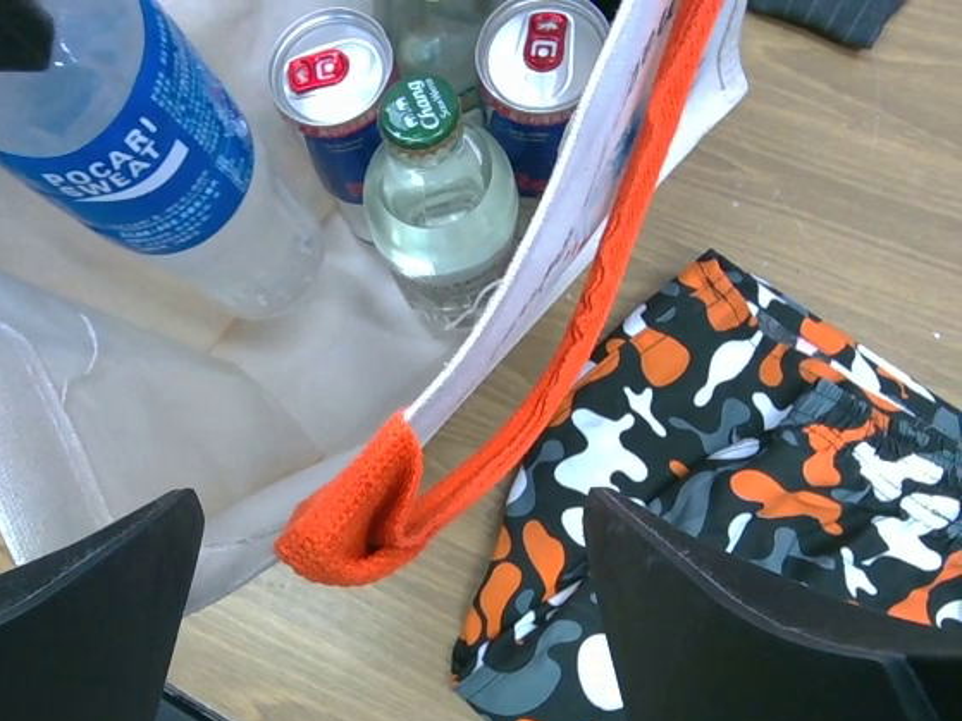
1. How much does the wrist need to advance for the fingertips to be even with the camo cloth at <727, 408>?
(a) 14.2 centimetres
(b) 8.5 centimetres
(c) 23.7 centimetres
(a)
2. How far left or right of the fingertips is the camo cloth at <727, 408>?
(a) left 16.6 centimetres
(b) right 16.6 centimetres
(b)
